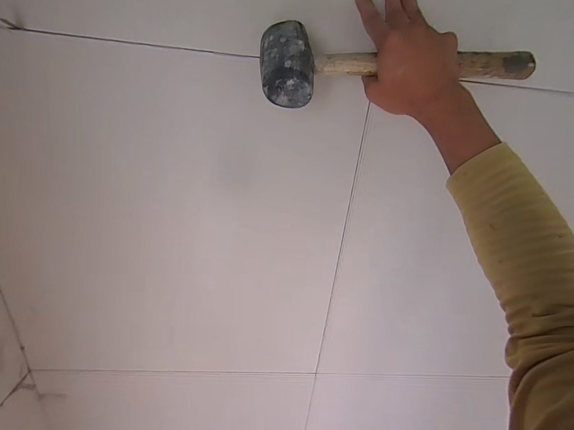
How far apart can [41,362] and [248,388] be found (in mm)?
684

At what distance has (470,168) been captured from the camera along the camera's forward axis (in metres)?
0.282

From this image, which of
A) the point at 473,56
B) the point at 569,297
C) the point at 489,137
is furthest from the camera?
the point at 473,56

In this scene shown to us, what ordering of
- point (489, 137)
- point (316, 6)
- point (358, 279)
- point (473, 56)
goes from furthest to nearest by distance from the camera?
point (358, 279)
point (316, 6)
point (473, 56)
point (489, 137)

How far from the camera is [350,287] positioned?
1.961ft

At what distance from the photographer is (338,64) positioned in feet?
1.084

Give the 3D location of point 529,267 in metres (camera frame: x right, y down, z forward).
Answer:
(0.211, 0.046, 0.247)

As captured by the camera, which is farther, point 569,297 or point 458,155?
point 458,155

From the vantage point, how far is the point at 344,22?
37.5 cm

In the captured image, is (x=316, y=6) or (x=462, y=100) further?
(x=316, y=6)

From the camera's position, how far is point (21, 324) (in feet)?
1.750

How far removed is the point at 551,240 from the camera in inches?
9.62

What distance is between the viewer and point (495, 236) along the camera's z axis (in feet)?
0.876

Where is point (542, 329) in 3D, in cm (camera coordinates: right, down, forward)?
(21.1, 9.5, 23.5)

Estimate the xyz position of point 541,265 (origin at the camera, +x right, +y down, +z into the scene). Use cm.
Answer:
(21.8, 4.3, 24.3)

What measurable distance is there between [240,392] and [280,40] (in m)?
1.133

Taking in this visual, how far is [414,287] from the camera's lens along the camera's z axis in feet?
1.653

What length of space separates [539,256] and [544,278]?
18 millimetres

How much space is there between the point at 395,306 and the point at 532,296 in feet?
1.047

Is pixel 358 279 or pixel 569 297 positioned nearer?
pixel 569 297

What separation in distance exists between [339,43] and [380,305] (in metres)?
0.465

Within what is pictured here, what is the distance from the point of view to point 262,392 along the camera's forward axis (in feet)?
3.454

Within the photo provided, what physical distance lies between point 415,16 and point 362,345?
58.7 centimetres
